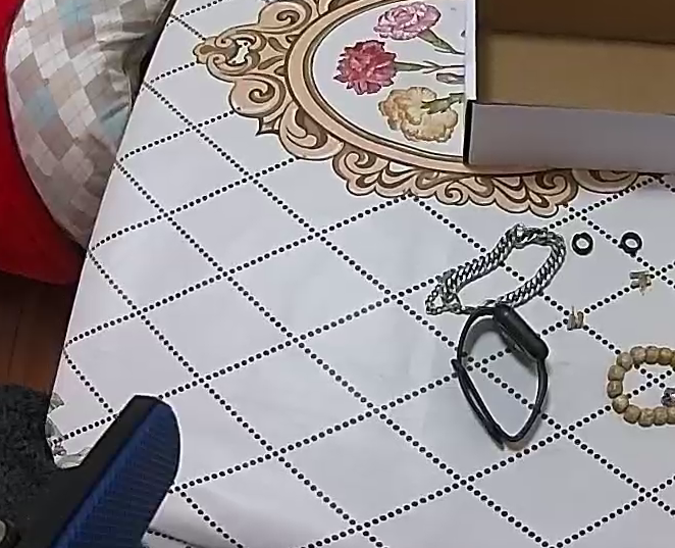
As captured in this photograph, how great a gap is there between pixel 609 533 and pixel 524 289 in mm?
153

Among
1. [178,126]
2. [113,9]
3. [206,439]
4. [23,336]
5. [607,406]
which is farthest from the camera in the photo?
[23,336]

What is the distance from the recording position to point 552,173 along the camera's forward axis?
0.381 meters

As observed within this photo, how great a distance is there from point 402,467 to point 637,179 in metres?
0.235

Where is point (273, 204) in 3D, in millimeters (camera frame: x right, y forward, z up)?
(-41, 401, 44)

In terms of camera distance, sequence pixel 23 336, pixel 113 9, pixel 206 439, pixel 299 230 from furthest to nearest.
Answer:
1. pixel 23 336
2. pixel 113 9
3. pixel 299 230
4. pixel 206 439

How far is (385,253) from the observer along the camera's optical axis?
379mm

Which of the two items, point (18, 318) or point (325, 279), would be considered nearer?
point (325, 279)

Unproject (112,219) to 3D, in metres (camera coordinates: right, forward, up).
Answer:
(-0.156, 0.412, 0.034)

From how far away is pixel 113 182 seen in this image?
1.394 feet

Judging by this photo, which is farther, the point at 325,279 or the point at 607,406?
the point at 325,279

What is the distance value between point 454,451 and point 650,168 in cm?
21.9

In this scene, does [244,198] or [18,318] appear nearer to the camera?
[244,198]

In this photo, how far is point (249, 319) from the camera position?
0.377 metres

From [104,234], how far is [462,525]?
293mm

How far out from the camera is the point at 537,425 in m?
0.332

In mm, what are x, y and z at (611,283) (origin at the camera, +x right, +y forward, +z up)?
(164, 351, -8)

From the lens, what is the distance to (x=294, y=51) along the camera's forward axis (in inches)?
17.40

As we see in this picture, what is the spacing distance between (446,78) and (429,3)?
0.074 m

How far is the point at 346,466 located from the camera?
1.116 feet

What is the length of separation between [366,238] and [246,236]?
0.077 m

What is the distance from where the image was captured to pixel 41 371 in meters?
0.870

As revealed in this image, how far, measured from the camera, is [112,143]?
0.482 m
